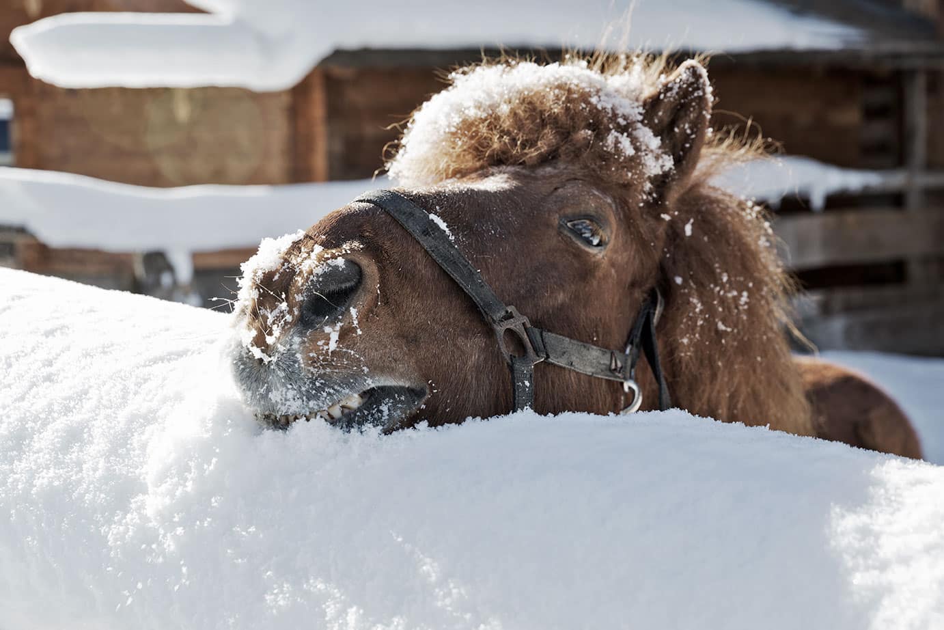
Is the pony farther from the camera than the spot at pixel (69,463)?
=> yes
Is the metal halter buckle located at (519,331) farther from the camera than the spot at pixel (723,230)?
=> no
Estimate depth: the black halter. (Unit: m)
=> 1.26 m from the camera.
